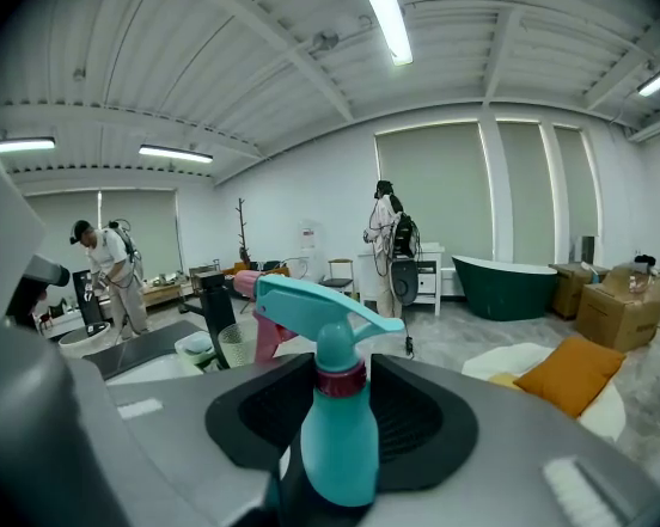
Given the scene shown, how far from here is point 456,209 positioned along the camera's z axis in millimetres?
2036

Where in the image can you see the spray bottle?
(336, 445)

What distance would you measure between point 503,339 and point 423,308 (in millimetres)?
979

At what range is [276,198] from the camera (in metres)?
3.25

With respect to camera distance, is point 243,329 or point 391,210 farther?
point 391,210

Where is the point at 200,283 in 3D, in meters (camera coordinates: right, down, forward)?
(-0.232, 0.036, 0.287)

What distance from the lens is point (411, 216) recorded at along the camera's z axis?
2.32 metres

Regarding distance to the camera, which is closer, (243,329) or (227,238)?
(243,329)

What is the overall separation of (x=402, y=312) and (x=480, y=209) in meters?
1.72

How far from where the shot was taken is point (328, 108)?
6.881 feet

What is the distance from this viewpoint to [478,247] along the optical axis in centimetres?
197.1

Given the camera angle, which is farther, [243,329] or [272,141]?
[272,141]

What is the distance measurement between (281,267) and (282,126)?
240.7 cm

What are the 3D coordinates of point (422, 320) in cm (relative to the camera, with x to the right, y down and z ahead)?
(99.5, 62.3, 175.6)

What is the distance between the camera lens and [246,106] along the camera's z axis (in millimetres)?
1830

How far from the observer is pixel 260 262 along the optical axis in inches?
142.74

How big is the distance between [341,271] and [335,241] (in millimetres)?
625

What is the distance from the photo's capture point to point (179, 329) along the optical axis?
48.4cm
